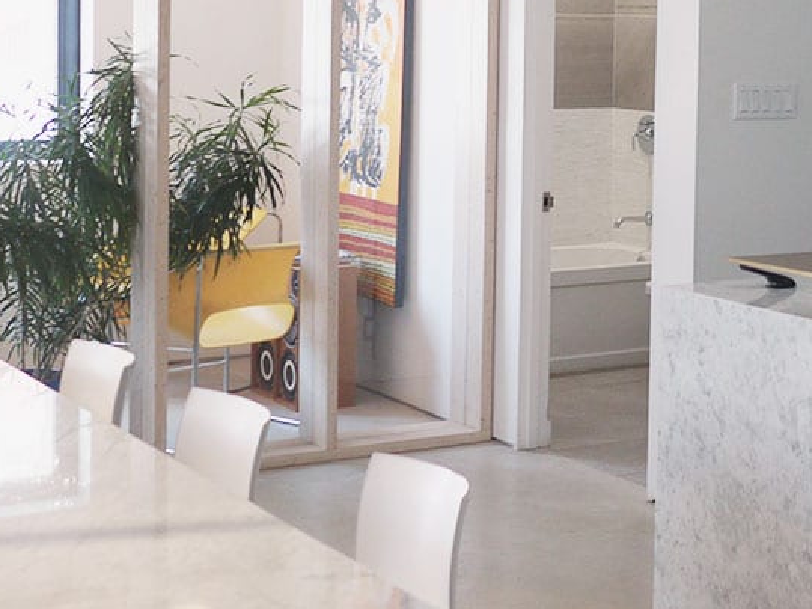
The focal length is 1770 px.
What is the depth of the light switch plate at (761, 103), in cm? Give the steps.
Edges: (732, 103), (798, 103)
Actual size ≈ 21.9 cm
Apparent size = 798 − 732 = 66 px
Depth = focal length × actual size / apparent size = 1770 × 21.9 / 66 = 587.3 cm
